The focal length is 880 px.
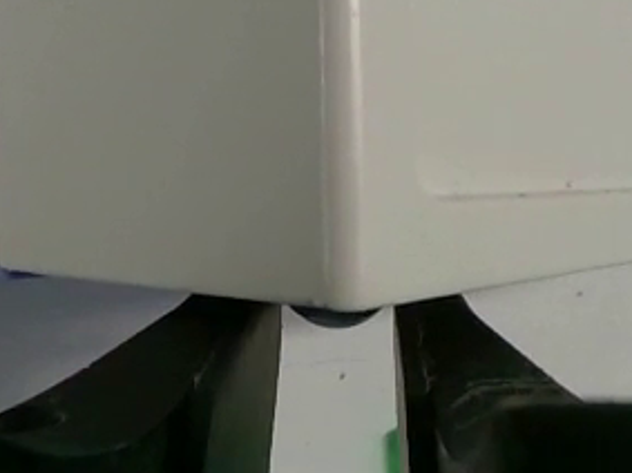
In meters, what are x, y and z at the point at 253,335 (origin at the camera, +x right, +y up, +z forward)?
(-0.008, -0.013, 0.117)

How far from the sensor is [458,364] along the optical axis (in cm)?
9.1

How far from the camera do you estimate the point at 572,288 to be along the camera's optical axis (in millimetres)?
404

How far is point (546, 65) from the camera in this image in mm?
115

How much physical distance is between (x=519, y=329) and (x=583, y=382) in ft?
0.20

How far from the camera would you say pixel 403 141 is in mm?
97

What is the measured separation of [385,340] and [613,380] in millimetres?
168

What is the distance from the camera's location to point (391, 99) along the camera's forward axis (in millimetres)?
96

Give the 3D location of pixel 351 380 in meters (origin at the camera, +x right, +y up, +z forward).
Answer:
(0.013, -0.049, 0.308)

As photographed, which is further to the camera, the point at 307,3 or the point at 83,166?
the point at 83,166

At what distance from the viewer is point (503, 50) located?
109mm

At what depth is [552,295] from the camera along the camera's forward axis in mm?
393

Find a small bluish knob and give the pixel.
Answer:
[327,315]

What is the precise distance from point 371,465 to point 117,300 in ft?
0.39

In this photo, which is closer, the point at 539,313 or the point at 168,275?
the point at 168,275

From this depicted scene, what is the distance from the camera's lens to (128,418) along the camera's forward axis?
0.250 feet

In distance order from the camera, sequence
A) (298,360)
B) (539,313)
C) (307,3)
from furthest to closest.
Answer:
(539,313) → (298,360) → (307,3)

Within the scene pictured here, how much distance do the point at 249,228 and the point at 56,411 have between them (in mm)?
31
